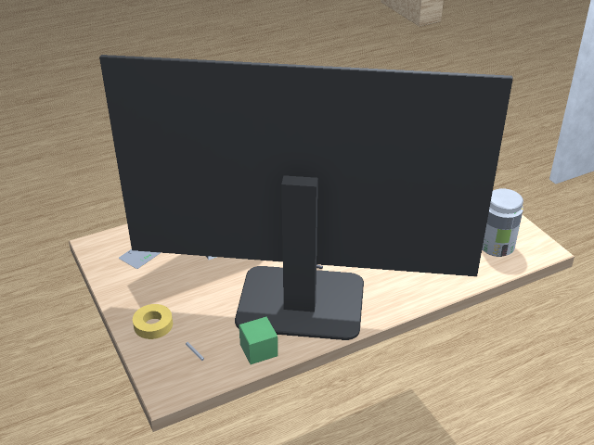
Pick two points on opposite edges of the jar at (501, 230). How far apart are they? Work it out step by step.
Physical span ~ 13.1 cm
Edge pixels: (497, 256), (509, 190)
Span in pixels = sqrt((509 - 497)**2 + (256 - 190)**2) = 67 px
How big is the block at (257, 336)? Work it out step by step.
Physical span ~ 6.8 cm
Edge pixels: (253, 321), (265, 360)
Span in pixels = sqrt((265 - 253)**2 + (360 - 321)**2) = 41 px
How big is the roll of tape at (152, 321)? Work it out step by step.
Physical span ~ 6.7 cm
Edge pixels: (133, 321), (172, 321)
Span in pixels = 172 - 133 = 39 px
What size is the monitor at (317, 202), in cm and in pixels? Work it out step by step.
Physical span ~ 59.9 cm
Edge pixels: (122, 192), (488, 211)
Span in pixels = sqrt((488 - 122)**2 + (211 - 192)**2) = 366 px
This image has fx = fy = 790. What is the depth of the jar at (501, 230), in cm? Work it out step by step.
Depth = focal length * physical span / span in pixels = 790 * 13.1 / 67 = 154.5 cm
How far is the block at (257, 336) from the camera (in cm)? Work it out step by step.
Depth = focal length * physical span / span in pixels = 790 * 6.8 / 41 = 131.0 cm
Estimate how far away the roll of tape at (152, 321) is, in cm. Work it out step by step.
Depth = focal length * physical span / span in pixels = 790 * 6.7 / 39 = 135.7 cm
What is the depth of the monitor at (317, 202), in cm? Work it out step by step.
Depth = focal length * physical span / span in pixels = 790 * 59.9 / 366 = 129.3 cm
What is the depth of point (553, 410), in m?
2.33
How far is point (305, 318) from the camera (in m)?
1.38
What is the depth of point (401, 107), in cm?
115.6
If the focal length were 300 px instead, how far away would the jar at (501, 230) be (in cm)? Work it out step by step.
Depth = focal length * physical span / span in pixels = 300 * 13.1 / 67 = 58.7 cm
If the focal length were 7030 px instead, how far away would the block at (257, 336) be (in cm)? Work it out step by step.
Depth = focal length * physical span / span in pixels = 7030 * 6.8 / 41 = 1166.0 cm
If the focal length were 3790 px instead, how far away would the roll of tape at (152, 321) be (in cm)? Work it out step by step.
Depth = focal length * physical span / span in pixels = 3790 * 6.7 / 39 = 651.1 cm
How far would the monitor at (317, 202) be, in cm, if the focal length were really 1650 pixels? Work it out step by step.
Depth = focal length * physical span / span in pixels = 1650 * 59.9 / 366 = 270.0 cm
